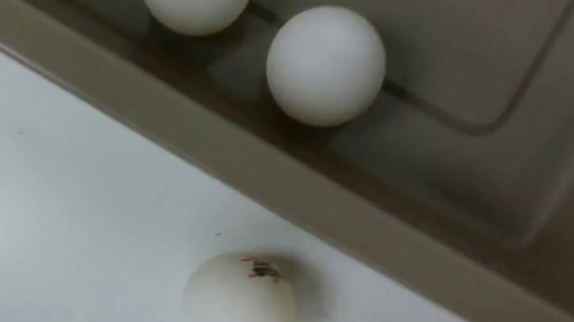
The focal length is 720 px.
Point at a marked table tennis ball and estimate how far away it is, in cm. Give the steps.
Position in the image: (237, 294)
Edge pixels: (185, 291), (291, 321)
Size in pixels = sqrt((291 - 185)^2 + (321 - 291)^2) = 110 px
Real size ≈ 3.8 cm
Depth = focal length * real size / size in pixels = 720 * 3.8 / 110 = 24.9 cm
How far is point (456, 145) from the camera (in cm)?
26.9
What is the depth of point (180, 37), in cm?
27.0
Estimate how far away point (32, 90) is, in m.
0.277
